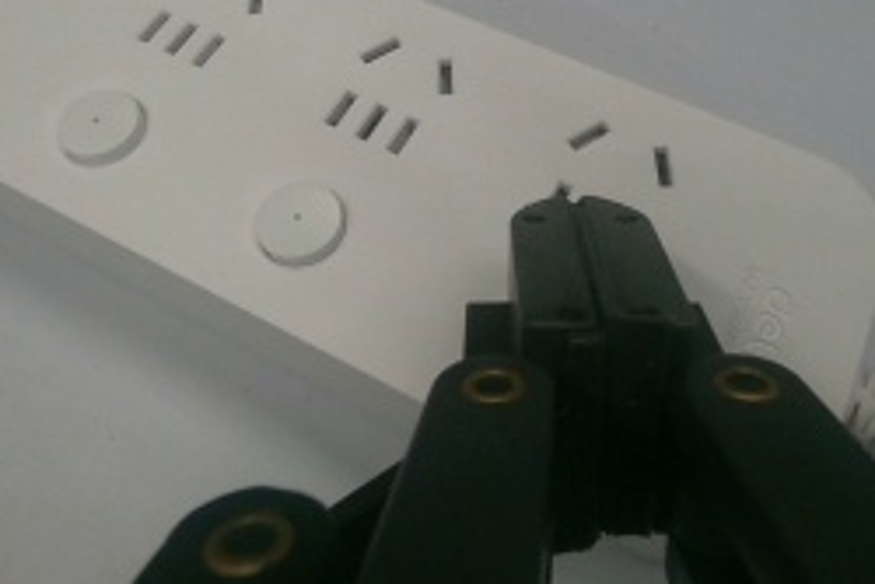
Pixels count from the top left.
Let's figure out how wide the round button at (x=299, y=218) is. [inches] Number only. 0.6
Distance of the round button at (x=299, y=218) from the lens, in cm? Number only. 12.2
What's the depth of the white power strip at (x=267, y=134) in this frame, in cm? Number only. 13.1
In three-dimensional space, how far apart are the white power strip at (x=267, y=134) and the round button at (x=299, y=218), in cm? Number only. 1.9
